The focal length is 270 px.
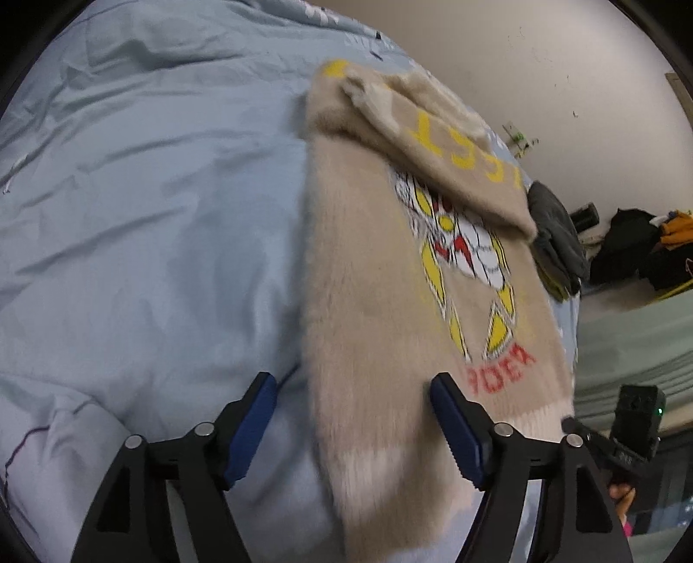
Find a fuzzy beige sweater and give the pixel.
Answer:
(377, 303)

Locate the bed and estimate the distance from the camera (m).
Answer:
[129, 216], 0.142 m

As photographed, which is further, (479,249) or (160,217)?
(479,249)

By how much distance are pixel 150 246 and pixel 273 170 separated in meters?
0.108

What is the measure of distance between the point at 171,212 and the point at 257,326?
119 millimetres

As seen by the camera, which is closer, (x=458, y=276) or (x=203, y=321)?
(x=203, y=321)

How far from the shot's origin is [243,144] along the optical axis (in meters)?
0.208

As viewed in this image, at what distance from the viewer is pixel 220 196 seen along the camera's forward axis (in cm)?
17.4

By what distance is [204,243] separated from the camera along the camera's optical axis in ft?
0.526

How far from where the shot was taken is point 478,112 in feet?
4.386

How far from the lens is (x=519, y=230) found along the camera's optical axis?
0.292m

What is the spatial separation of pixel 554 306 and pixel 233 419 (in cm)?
66.7

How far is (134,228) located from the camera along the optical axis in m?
0.143

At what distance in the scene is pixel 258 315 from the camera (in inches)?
5.70

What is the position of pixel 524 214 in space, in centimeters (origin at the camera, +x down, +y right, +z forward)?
(-11.7, 23.4, 28.7)

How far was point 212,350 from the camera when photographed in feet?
0.467

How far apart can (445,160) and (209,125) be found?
247mm

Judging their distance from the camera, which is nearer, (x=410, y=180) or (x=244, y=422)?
(x=244, y=422)

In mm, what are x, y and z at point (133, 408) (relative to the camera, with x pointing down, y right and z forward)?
(65, -132, 112)
